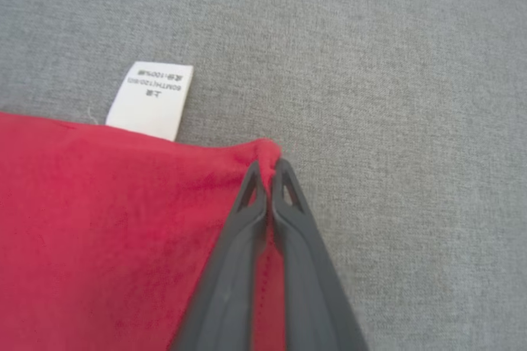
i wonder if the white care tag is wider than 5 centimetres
no
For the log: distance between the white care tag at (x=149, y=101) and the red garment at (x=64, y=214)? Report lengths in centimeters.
5.4 centimetres
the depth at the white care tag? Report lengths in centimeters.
12.1 centimetres
